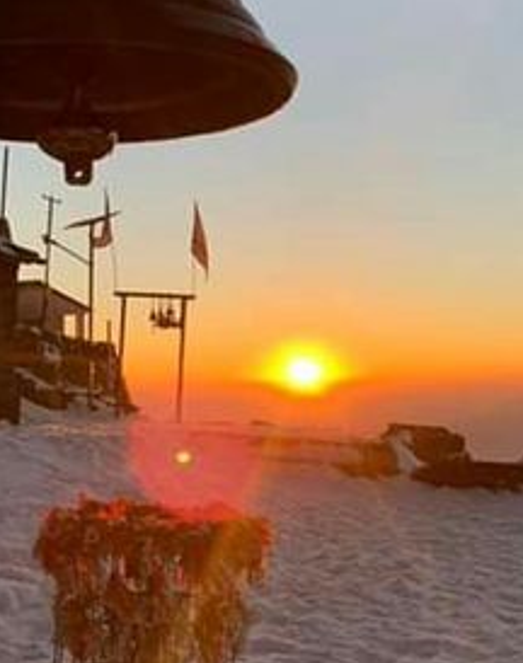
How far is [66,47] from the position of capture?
271 cm

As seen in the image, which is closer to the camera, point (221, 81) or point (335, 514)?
point (221, 81)

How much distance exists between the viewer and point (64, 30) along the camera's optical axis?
2162 millimetres

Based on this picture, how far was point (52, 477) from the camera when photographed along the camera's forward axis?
1228 centimetres

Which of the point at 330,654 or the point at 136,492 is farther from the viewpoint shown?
the point at 136,492

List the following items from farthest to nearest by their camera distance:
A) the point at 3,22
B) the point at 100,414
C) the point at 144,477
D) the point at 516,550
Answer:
the point at 100,414 > the point at 144,477 > the point at 516,550 > the point at 3,22

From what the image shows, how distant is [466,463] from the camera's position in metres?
15.0

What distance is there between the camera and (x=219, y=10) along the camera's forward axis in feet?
7.81

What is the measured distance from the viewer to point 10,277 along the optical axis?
57.5ft

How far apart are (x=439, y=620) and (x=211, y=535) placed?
9.01 ft

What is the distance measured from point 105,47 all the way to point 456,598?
6718mm

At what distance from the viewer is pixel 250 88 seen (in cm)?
284

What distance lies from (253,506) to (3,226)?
81.9 feet

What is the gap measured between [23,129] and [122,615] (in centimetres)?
322

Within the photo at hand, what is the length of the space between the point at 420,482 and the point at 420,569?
581cm

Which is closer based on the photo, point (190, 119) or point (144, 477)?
point (190, 119)

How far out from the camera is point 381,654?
6491mm

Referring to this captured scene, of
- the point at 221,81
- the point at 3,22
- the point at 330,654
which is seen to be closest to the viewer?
the point at 3,22

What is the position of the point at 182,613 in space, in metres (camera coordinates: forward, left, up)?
(5.50, 0.44, -1.55)

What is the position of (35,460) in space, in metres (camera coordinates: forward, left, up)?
(13.15, 3.03, -1.73)

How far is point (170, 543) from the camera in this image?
5432 mm

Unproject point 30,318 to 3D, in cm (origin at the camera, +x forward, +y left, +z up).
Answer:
(3646, 859, 50)

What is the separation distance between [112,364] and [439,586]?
26320 millimetres
